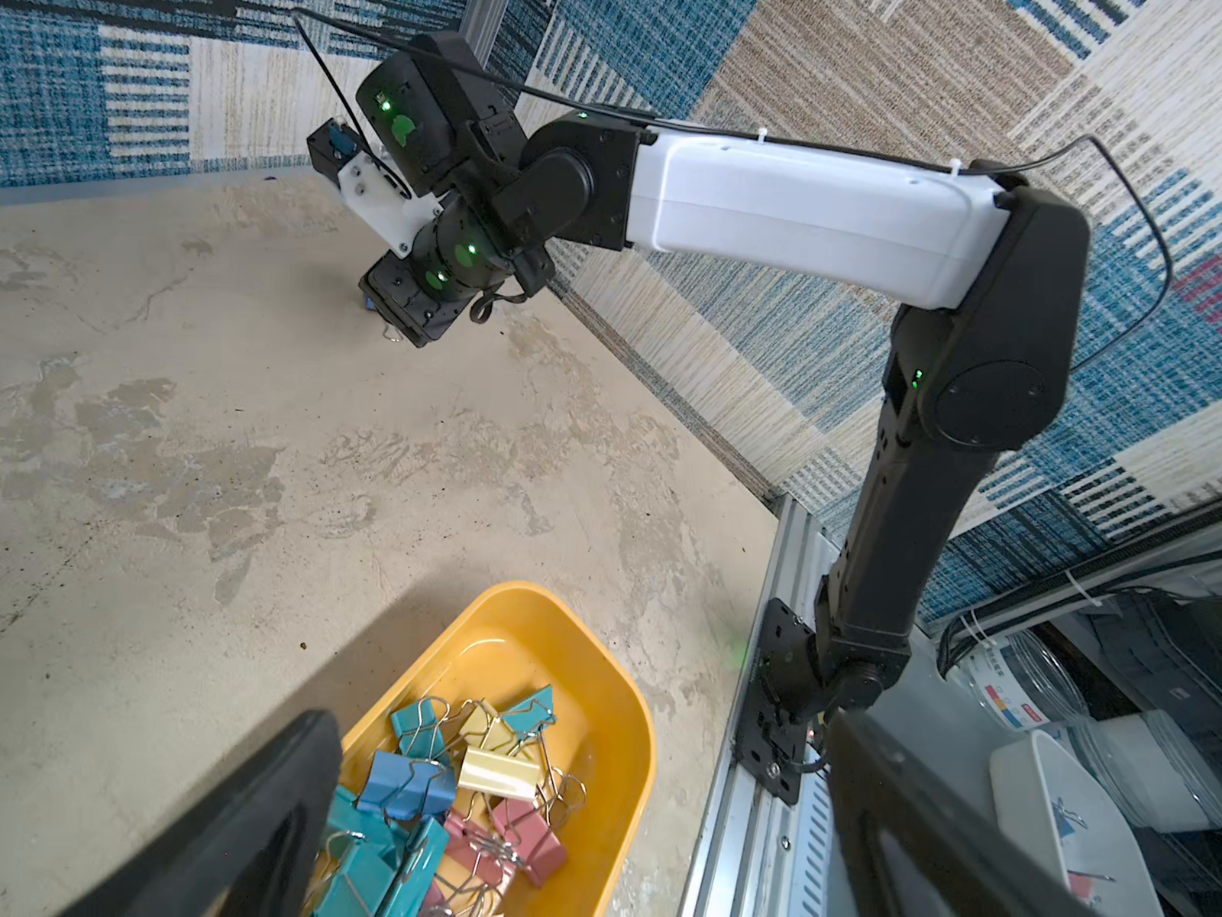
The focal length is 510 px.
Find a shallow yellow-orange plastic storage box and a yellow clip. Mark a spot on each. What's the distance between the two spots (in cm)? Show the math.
Shallow yellow-orange plastic storage box: at (518, 644), depth ≈ 40.6 cm
Yellow clip: at (498, 775), depth ≈ 30.7 cm
Gap in the image plane ≈ 3.7 cm
Depth gap = 40.6 - 30.7 = 9.9 cm
Straight-line distance = √(gap in the image plane² + depth gap²) = √(3.7² + 9.9²) = 10.6 cm
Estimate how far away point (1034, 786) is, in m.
0.557
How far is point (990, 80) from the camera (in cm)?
46.8
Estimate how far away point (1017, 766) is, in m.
0.588
